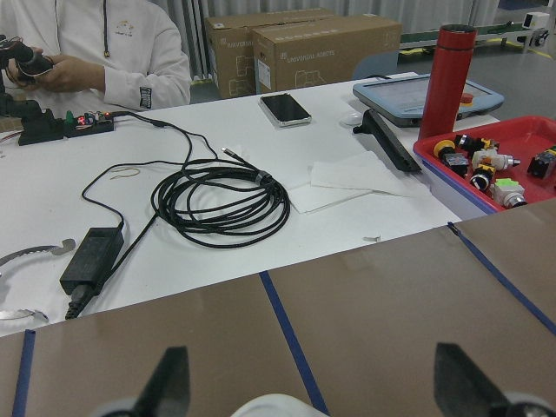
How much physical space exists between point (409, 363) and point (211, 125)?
69.9cm

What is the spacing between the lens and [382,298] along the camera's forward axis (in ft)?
1.363

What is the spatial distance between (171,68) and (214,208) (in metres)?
0.735

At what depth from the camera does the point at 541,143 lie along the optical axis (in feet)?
2.584

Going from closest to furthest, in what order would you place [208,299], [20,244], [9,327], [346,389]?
[346,389] → [208,299] → [9,327] → [20,244]

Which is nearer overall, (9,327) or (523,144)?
(9,327)

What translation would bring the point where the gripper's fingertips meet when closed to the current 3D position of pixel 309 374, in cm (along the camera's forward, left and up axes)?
(19.2, -1.4, -8.8)

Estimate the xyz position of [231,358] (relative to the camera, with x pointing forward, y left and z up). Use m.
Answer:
(0.366, 0.044, -0.136)

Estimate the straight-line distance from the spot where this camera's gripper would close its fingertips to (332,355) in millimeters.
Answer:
222

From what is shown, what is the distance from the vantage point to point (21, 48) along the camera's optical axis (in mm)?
856

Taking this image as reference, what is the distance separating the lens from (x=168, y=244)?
0.604m

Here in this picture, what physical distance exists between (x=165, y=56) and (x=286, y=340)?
105.6 centimetres

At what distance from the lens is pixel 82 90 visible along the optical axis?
1.056 meters

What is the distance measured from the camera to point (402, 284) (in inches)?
16.92

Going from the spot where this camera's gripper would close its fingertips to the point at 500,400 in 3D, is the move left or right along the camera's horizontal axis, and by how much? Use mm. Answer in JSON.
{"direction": "right", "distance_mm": 49}

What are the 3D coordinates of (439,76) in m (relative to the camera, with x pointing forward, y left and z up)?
(0.736, -0.290, 0.240)

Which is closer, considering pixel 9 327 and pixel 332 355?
pixel 332 355

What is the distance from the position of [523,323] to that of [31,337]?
47.3 cm

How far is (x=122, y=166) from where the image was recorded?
30.95 inches

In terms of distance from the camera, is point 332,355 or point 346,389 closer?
point 346,389

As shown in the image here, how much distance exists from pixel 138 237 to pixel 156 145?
30.0 centimetres

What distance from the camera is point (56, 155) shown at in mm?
824

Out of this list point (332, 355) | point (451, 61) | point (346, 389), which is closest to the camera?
point (346, 389)

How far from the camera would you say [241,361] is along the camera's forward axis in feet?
1.192

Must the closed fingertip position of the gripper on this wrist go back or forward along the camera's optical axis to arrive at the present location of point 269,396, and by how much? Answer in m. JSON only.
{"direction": "forward", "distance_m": 0.177}

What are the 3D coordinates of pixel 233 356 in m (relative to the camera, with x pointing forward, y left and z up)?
(0.367, 0.042, -0.135)

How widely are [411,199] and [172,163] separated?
0.449m
